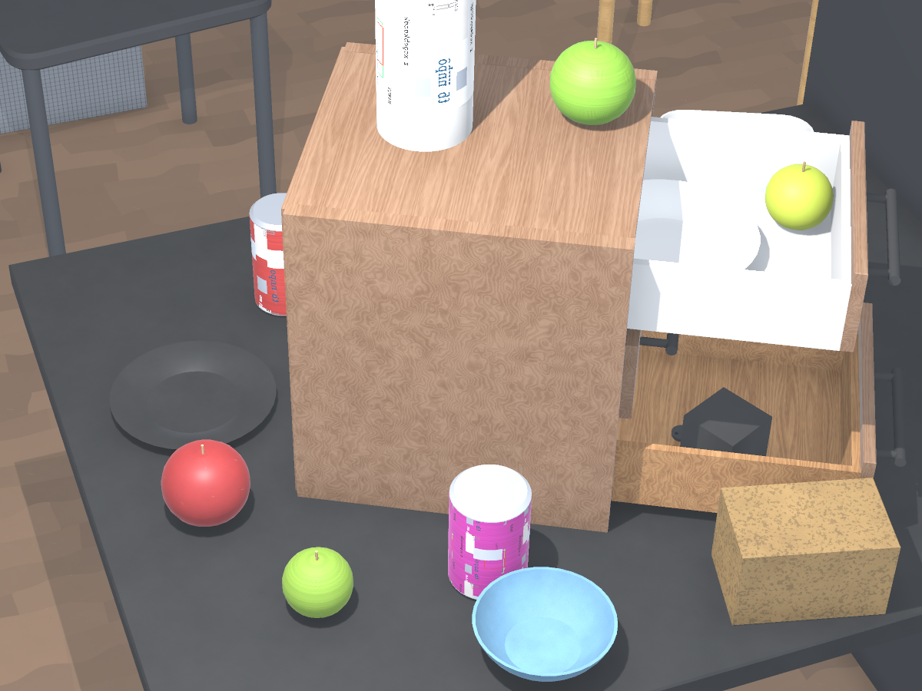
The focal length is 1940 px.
The distance between the lens and the box at pixel 804,550 is 5.6 feet.
Seen from the camera, the can at pixel 487,527 lies at a depth of 5.6 feet.
From the lens, the block at pixel 727,425 is about 6.1 feet away.
Checking pixel 11,546 against pixel 194,682, the one with less depth is pixel 194,682.
Between pixel 288,173 and the bowl at pixel 545,623, the one that comes first in depth is the bowl at pixel 545,623.
Between pixel 728,351 and pixel 777,116, the one lying at greater depth is pixel 777,116.
